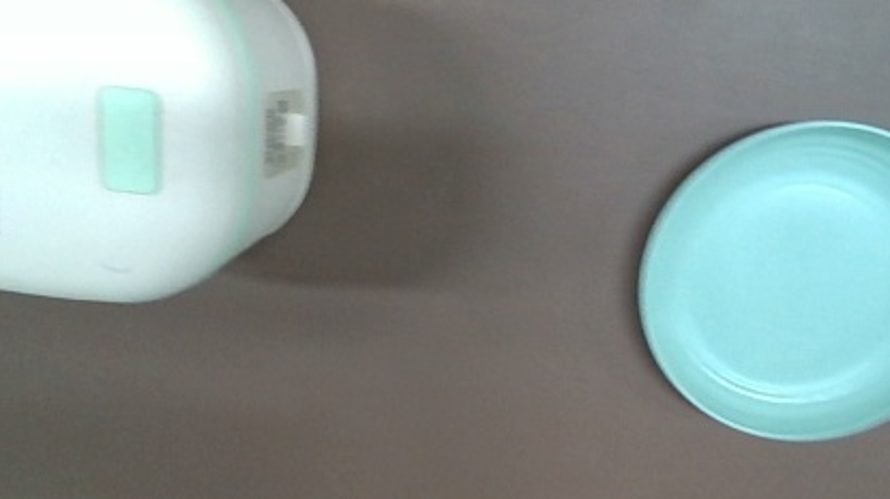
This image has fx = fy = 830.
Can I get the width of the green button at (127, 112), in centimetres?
Close to 2.5 cm.
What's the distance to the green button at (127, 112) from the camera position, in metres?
0.348 m or so.
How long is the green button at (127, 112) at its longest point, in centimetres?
Estimated 4.3 cm.
